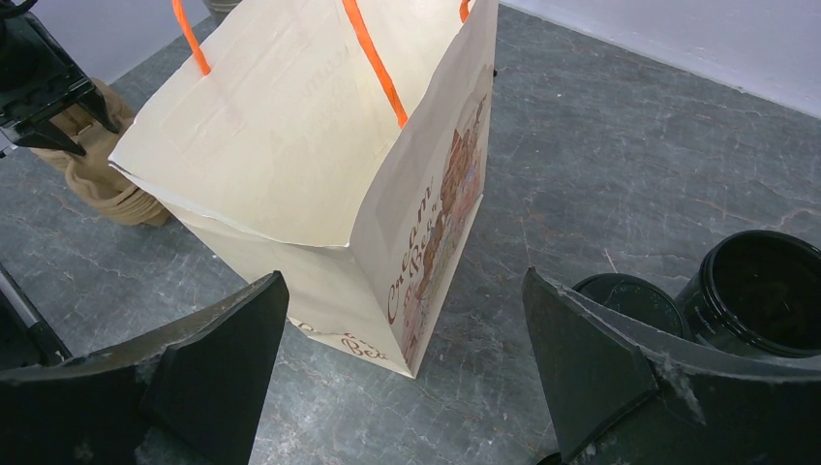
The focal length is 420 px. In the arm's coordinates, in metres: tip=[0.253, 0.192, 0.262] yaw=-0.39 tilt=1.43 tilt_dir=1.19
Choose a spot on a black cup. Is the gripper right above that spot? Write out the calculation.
Black cup: at (747, 302)
Spot straight below the gripper: (432, 400)
Offset right in the image ≈ 0.269 m
Offset up in the image ≈ 0.066 m
Image right, in the arm's axes = (cos(yaw), sin(yaw)) = (cos(-0.39), sin(-0.39)) = (0.925, -0.380)
Image up, in the arm's axes = (-sin(yaw), cos(yaw)) = (0.380, 0.925)
Move = offset right · image right + offset up · image up = 0.269 · (0.925, -0.380) + 0.066 · (0.380, 0.925) = (0.274, -0.041) m
Target = tip + move = (0.253, 0.192) + (0.274, -0.041) = (0.527, 0.151) m
Distance to move = √(0.274² + (-0.041)²) = 0.277 m
Lined up (within 0.02 m)? 0.277 ≥ 0.02, so no
